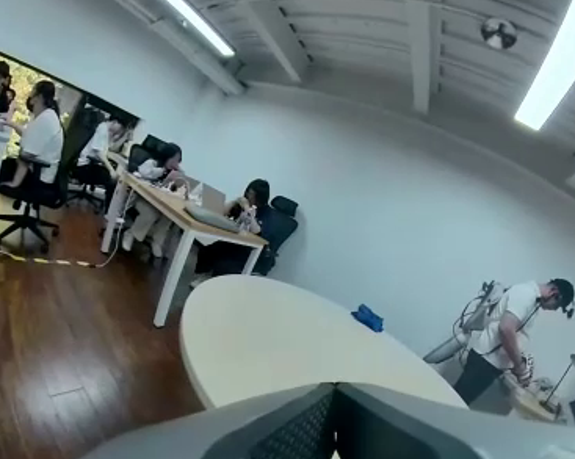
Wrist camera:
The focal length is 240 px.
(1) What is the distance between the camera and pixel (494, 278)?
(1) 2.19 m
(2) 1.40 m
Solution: 2
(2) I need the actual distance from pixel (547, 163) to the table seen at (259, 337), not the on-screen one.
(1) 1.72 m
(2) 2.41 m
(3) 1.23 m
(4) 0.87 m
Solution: 2
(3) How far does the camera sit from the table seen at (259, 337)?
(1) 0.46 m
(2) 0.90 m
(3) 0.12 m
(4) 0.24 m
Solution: 1
